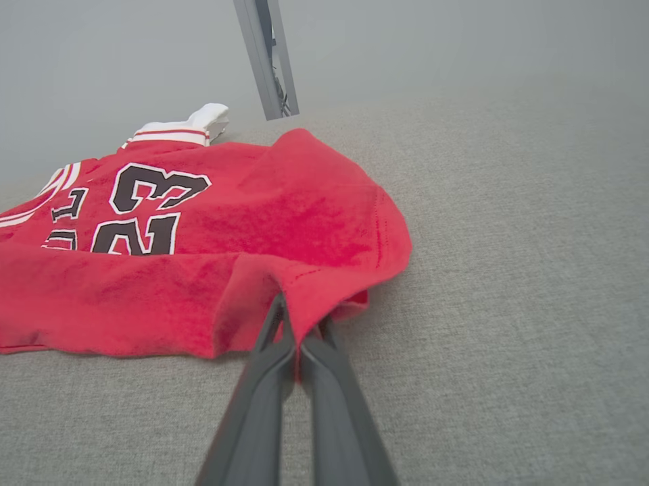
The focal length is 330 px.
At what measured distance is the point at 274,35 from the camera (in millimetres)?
587

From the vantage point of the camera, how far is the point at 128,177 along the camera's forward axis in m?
0.232

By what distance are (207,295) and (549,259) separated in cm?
16.9

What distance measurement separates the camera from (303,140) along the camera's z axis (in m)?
0.195

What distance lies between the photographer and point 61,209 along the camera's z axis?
9.36 inches

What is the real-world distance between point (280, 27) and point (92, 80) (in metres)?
0.368

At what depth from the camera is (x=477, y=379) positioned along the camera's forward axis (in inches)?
5.49

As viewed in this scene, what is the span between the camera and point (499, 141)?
0.866ft

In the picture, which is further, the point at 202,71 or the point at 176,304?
the point at 202,71

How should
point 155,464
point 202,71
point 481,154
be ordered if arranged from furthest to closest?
point 202,71
point 481,154
point 155,464

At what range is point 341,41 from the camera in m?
0.601

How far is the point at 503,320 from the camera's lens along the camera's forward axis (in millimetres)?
154

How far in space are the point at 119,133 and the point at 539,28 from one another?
81.5 centimetres

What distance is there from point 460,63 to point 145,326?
0.693 meters

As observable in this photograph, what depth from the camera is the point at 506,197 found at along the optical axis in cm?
21.1

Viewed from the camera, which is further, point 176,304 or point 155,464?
point 176,304

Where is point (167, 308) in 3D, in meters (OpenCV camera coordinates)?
(-0.080, 0.034, 0.166)

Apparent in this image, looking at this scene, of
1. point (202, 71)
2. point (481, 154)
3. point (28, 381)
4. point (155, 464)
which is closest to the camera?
point (155, 464)

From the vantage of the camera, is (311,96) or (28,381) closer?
(28,381)

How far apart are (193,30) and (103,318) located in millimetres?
579

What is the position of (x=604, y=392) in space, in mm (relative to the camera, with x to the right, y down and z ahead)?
(104, 55, 130)

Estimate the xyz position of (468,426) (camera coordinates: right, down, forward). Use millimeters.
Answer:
(54, 69, 130)

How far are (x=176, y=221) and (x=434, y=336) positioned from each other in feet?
0.487
